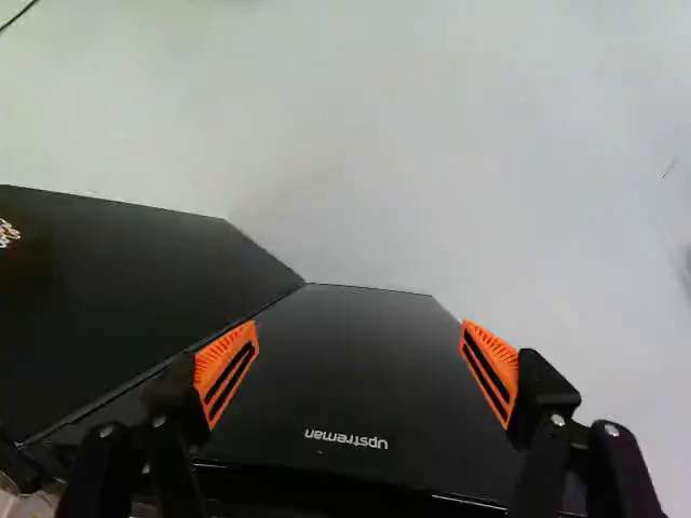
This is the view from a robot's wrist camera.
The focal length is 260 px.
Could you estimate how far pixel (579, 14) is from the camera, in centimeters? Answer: Approximately 81.0 cm.
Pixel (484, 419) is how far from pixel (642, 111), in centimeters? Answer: ~121.8 cm
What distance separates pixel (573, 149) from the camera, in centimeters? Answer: Approximately 85.4 cm.
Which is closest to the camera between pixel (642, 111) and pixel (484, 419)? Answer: Pretty sure it's pixel (484, 419).
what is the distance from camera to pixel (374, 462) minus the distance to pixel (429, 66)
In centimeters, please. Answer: That's about -67.5 cm.
